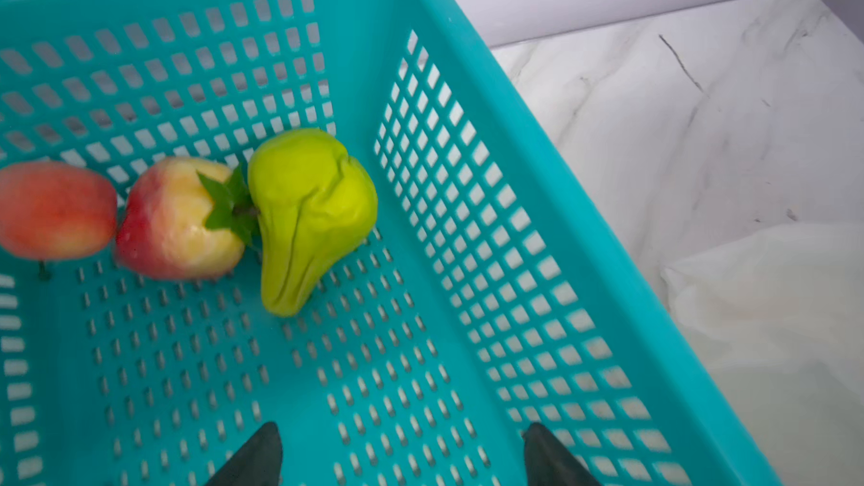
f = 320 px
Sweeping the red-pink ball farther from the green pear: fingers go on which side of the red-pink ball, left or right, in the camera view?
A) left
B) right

B

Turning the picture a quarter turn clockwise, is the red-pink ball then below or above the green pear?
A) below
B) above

B

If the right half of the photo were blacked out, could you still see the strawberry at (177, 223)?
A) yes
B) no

A

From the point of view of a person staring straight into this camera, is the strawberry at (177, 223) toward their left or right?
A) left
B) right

B

